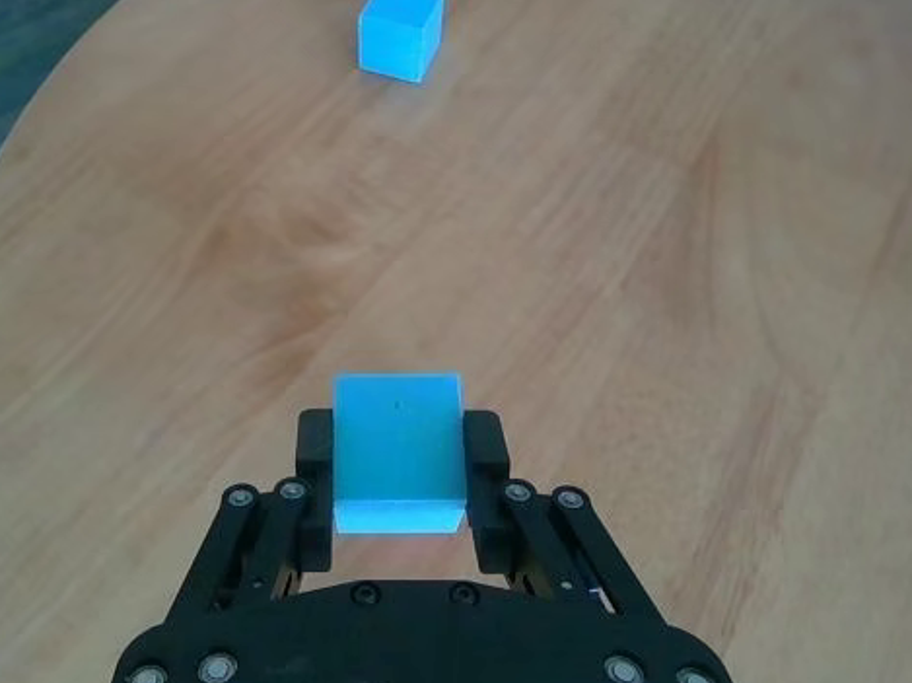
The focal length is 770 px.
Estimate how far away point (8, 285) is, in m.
0.29
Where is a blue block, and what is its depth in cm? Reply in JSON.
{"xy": [397, 467], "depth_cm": 16.1}
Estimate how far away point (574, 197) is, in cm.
31.4
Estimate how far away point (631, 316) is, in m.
0.28
